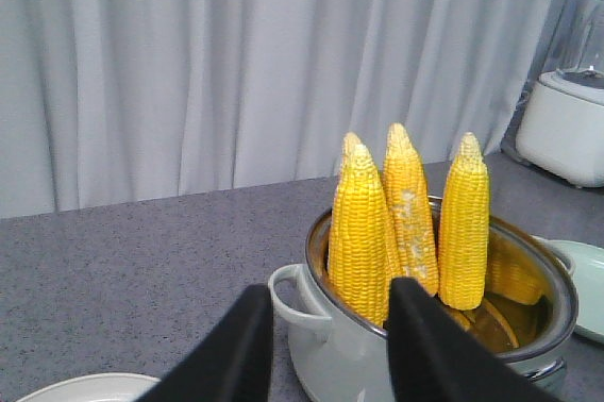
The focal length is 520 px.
> For alignment with the corn located at (361, 228), would you move the gripper left or right?
Right.
> Going 100 millimeters along the direction the fingers point: short of the corn located at (361, 228) still? Answer yes or no.
Yes.
